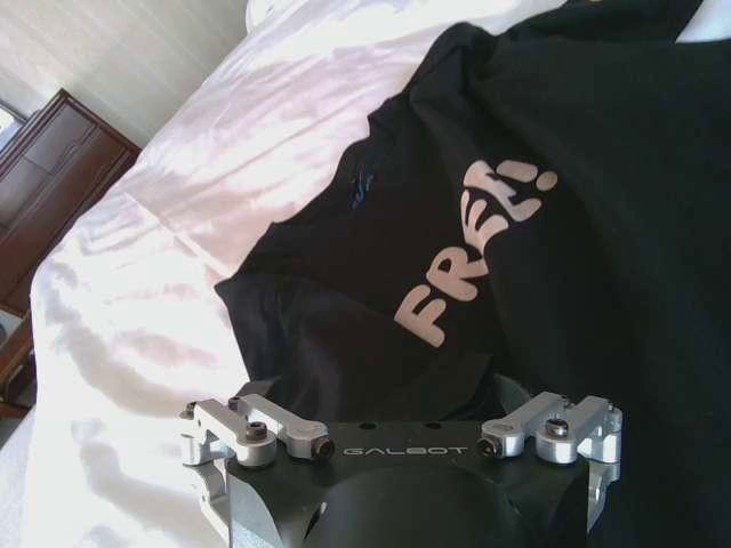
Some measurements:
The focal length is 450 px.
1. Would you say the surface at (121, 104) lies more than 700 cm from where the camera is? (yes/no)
no
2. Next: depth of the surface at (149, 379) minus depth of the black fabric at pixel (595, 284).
24.6 cm
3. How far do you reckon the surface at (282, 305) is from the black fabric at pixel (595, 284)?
22.9 cm
